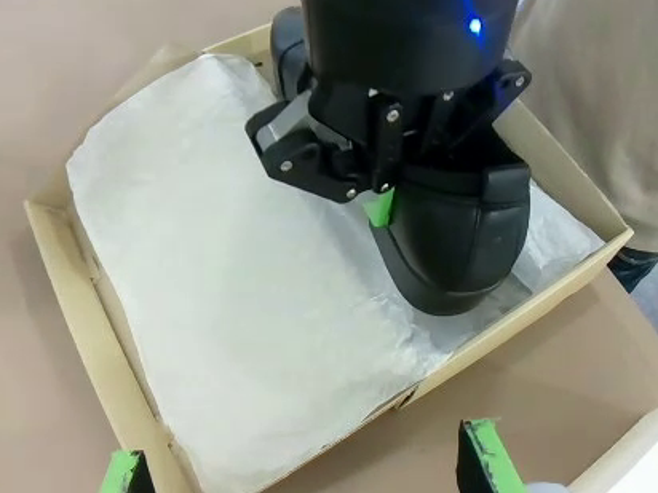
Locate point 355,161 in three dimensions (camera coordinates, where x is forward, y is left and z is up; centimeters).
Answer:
(23.9, -1.1, 3.5)

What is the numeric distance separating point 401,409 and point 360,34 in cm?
34.1

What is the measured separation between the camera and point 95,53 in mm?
661

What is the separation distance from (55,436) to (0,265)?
0.198 metres

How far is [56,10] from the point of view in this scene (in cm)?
71.7

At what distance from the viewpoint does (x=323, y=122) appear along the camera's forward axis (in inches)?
8.18

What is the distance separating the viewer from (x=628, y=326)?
45.7cm

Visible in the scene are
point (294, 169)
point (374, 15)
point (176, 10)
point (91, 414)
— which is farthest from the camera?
point (176, 10)

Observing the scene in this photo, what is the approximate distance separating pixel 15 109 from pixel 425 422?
59.3 cm

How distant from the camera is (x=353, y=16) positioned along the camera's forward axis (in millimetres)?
159

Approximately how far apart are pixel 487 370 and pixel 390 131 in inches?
11.43

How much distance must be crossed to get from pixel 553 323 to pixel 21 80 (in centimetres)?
67.6

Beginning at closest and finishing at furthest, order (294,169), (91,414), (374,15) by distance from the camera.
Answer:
(374,15) → (294,169) → (91,414)

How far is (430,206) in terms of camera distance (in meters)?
0.264

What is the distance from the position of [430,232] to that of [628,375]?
11.34 inches

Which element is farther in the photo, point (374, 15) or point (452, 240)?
point (452, 240)

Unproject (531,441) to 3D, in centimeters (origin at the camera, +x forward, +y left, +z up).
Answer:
(41.9, -15.9, -15.0)

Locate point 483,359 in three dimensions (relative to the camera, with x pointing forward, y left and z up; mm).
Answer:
(455, -125, -91)

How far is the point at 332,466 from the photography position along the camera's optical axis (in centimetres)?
42.7

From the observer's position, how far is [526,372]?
0.446m

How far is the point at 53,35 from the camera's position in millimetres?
691
